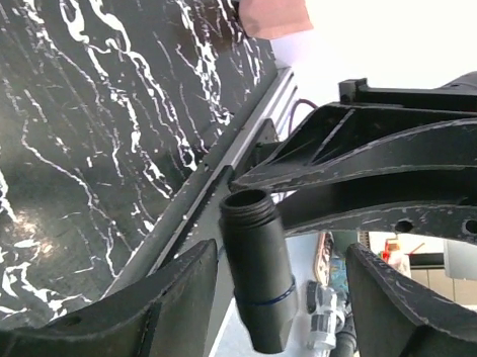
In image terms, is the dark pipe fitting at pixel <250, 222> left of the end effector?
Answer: yes
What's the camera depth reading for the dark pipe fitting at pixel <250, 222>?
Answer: 14.0 centimeters
